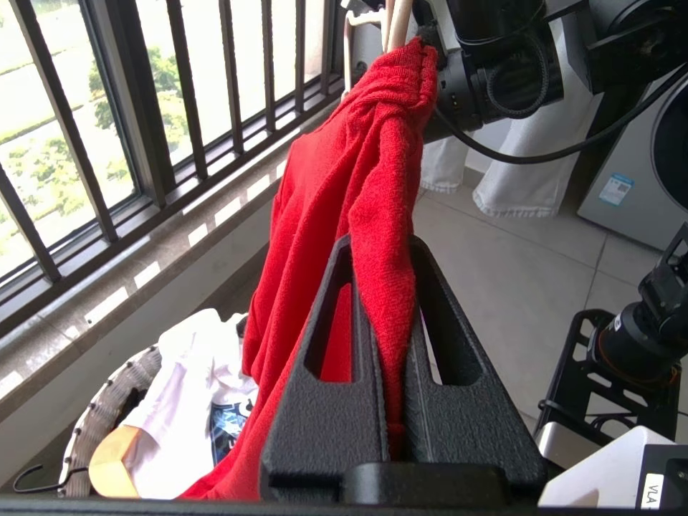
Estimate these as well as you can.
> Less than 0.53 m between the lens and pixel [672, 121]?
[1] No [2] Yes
[1]
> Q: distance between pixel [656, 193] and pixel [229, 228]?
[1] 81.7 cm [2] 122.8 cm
[2]
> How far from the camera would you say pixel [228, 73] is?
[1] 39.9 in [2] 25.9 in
[1]
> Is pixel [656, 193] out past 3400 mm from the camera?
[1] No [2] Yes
[1]
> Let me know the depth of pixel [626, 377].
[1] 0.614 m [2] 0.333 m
[1]
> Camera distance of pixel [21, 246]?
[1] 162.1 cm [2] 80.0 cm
[2]
